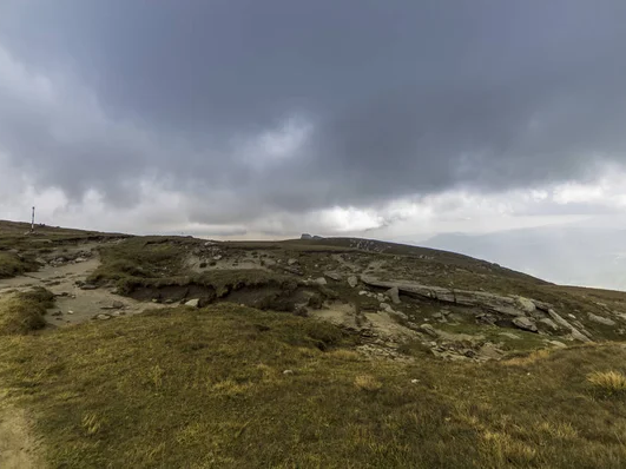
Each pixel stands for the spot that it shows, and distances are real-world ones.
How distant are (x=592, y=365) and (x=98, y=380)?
19608 millimetres

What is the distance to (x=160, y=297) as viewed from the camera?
26.7m

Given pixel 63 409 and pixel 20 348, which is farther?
pixel 20 348

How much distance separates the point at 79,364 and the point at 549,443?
51.8ft

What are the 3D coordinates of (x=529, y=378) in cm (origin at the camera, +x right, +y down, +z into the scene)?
(854, 574, 1176)

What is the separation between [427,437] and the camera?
24.2 ft

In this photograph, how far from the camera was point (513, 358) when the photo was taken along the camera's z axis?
1600 cm

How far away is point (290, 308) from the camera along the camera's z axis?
25.9m

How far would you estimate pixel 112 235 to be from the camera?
65.2m

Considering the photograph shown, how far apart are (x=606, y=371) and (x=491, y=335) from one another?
11960mm

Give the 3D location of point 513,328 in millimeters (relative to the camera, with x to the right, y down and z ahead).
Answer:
(17568, 8327, 26172)

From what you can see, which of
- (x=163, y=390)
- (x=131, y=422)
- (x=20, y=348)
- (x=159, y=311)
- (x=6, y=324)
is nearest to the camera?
(x=131, y=422)

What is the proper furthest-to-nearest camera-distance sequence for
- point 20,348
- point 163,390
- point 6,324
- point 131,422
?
point 6,324 → point 20,348 → point 163,390 → point 131,422

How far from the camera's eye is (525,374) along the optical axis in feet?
40.9

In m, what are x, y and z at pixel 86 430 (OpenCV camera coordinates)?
(-5.97, 5.19, 7.60)

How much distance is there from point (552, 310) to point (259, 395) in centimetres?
3196

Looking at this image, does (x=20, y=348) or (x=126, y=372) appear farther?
(x=20, y=348)

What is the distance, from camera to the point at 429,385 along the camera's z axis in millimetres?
11235

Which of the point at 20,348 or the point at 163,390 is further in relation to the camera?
the point at 20,348

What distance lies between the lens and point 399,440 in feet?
24.0

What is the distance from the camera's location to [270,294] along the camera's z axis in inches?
1048

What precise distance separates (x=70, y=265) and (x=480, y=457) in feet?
157

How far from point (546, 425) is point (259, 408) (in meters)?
7.69
